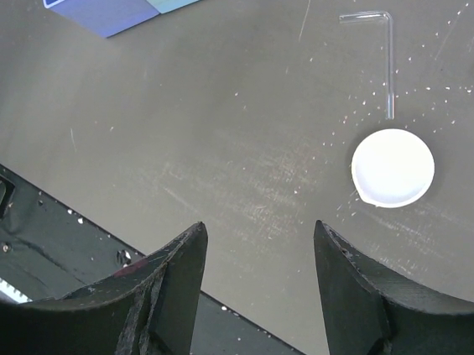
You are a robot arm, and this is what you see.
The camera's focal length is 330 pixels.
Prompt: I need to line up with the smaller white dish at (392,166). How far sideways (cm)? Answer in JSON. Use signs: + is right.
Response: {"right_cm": 11.0}

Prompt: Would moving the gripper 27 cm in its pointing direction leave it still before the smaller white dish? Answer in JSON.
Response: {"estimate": false}

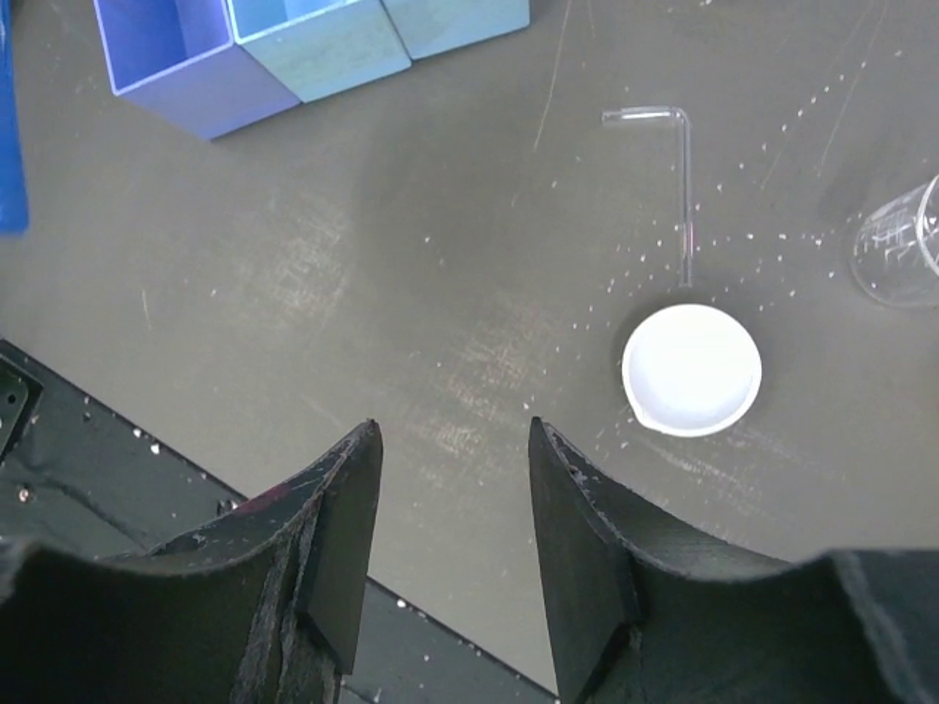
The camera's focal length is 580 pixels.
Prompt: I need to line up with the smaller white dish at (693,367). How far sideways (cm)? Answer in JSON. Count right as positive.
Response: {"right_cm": 11.8}

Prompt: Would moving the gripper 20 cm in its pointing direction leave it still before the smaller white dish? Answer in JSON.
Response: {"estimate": false}

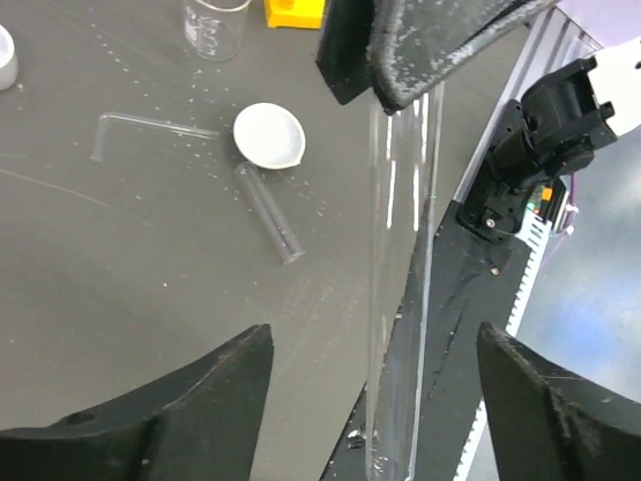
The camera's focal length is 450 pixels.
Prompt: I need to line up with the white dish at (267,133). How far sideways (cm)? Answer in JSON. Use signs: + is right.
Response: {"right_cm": -9.9}

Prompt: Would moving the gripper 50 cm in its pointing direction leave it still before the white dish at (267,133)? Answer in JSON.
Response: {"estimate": false}

